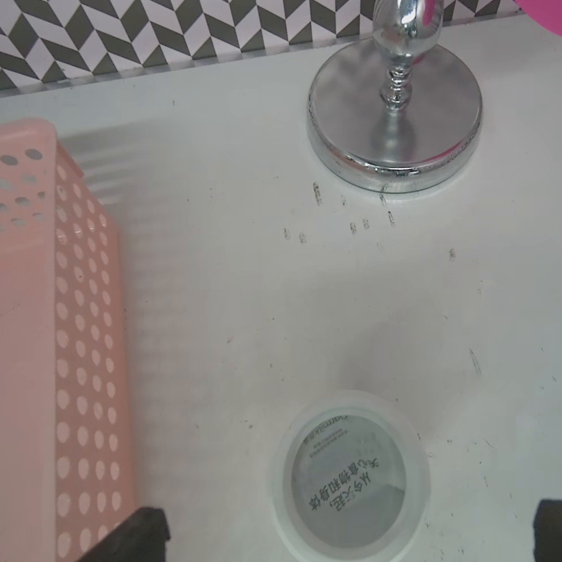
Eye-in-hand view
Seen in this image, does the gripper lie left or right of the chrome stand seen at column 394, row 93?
left

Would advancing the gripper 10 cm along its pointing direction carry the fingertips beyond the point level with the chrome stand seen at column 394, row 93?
no

